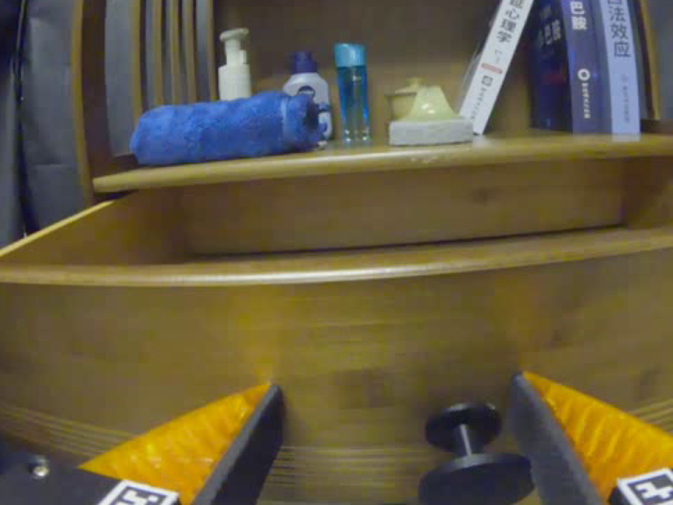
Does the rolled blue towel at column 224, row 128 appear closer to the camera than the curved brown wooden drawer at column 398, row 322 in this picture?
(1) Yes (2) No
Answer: 2
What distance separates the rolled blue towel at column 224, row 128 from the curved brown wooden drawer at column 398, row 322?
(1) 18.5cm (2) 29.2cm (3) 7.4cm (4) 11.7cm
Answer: 2
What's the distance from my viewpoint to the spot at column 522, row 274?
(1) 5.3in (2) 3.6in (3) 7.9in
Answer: 1
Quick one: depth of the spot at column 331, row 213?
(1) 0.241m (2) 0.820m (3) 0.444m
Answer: 3
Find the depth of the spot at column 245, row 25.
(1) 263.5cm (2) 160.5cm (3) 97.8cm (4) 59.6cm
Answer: 4
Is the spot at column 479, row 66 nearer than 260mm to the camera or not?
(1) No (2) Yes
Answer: 1
